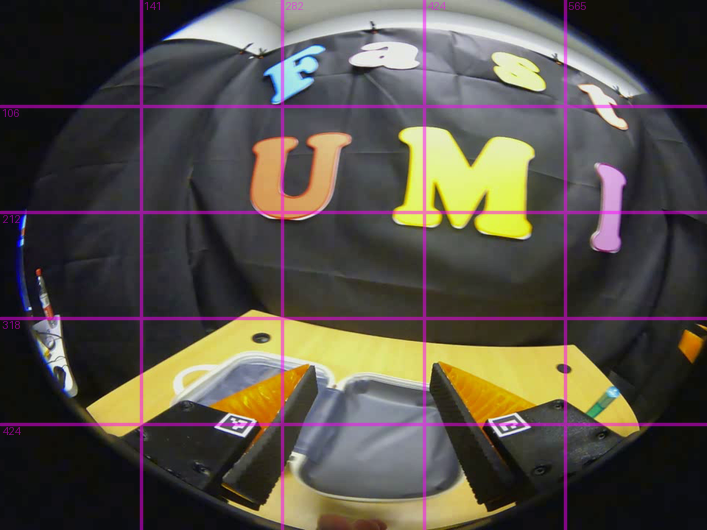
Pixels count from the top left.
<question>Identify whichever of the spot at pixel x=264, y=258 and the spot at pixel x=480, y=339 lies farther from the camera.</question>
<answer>the spot at pixel x=264, y=258</answer>
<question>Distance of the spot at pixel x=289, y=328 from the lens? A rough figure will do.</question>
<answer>0.61 metres</answer>
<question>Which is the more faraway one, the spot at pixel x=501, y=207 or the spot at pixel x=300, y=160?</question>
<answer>the spot at pixel x=300, y=160</answer>
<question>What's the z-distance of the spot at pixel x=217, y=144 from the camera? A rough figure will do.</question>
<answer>0.60 metres</answer>
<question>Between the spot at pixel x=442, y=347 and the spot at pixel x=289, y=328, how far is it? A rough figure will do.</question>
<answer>0.42 metres</answer>
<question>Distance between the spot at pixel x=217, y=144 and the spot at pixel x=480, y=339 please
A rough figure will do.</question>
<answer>1.07 metres</answer>
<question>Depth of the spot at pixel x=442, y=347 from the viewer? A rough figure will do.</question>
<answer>0.54 metres</answer>
